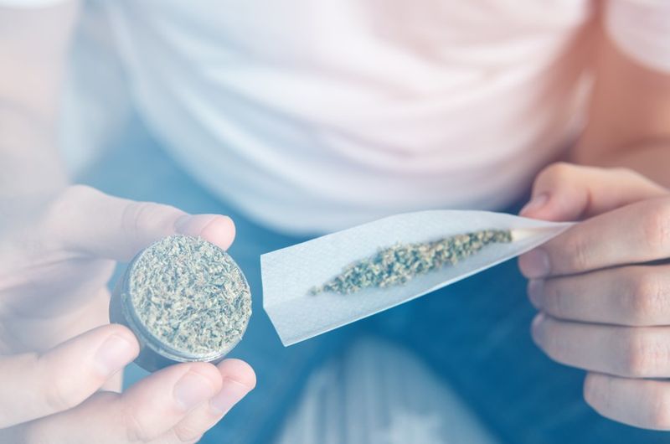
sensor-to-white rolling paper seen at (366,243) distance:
32.9 centimetres
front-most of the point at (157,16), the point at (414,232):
The point at (414,232)
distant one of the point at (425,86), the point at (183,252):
The point at (425,86)
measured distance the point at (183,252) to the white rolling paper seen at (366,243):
6.5 centimetres
